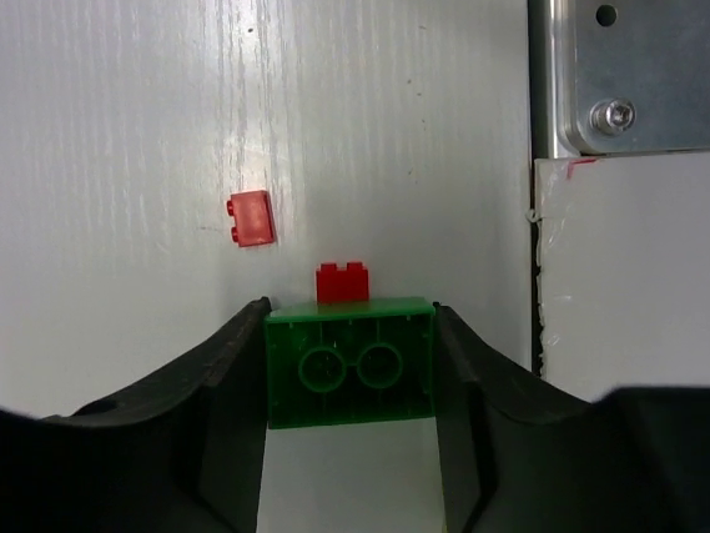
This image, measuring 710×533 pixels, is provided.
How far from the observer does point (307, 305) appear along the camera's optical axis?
14.9 cm

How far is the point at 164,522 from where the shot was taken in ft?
0.236

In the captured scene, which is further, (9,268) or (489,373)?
(9,268)

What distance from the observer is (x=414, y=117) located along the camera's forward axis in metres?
0.150

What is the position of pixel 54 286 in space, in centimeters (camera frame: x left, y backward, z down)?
(9.0, -15.0, 0.6)

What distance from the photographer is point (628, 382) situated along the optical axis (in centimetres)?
15.9

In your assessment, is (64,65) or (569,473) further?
(64,65)

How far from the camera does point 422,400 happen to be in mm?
136

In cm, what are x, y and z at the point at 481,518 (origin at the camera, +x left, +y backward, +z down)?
(-2.2, -8.4, 4.4)

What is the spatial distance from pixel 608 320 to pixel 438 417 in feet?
0.224

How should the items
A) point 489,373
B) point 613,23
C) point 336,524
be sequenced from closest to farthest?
point 489,373 < point 613,23 < point 336,524

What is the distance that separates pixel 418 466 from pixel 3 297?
139mm

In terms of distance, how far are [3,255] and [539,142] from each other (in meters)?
0.168

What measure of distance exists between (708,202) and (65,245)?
0.662 feet

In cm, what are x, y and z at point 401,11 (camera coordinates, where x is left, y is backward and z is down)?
(-1.4, -14.6, -7.7)

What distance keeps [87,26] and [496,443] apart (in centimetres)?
15.4

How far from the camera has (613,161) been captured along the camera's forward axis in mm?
148

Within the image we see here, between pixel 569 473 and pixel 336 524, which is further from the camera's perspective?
pixel 336 524

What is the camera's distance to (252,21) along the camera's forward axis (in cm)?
14.4

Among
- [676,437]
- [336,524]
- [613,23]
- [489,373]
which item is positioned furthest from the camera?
[336,524]

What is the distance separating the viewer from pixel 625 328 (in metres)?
0.158

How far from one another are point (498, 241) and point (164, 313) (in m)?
0.107

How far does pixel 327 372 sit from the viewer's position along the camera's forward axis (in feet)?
0.440
